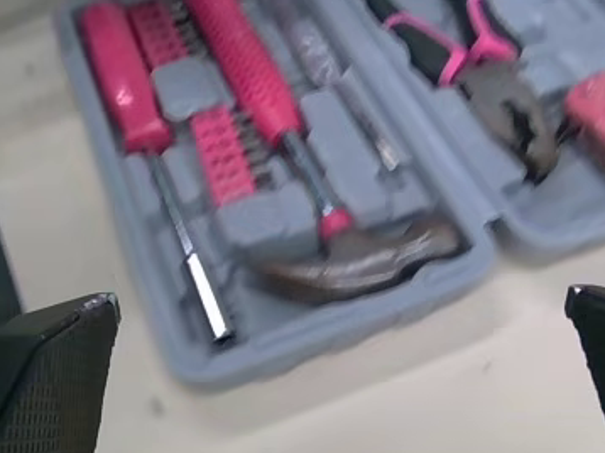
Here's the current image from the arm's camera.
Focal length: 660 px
Measured from the camera, the surface at (472, 237) is 235 millimetres away.
The camera sees the surface at (152, 379) at a depth of 225 millimetres.
The camera's distance to the surface at (294, 436) comes out to 214 millimetres.
